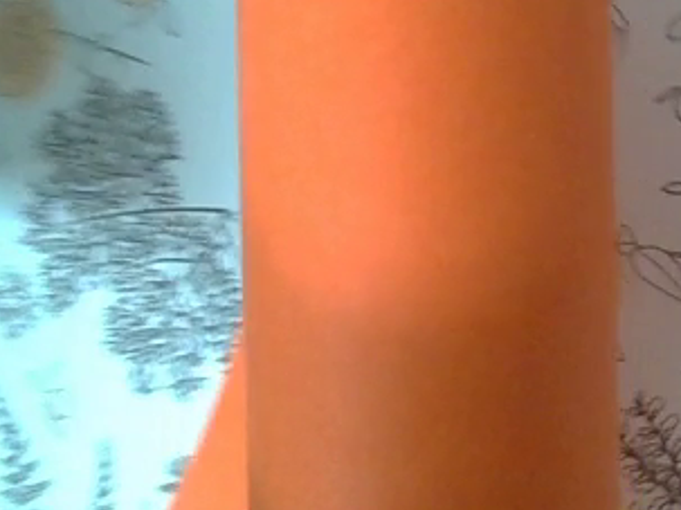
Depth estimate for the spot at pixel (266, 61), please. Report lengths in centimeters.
5.2 centimeters

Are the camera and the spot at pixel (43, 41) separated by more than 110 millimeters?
yes

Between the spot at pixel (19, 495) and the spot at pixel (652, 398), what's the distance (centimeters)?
16.0 centimeters

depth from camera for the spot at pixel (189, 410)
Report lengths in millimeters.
200 millimeters

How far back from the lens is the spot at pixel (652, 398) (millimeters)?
146 millimeters

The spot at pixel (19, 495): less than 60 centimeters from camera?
yes

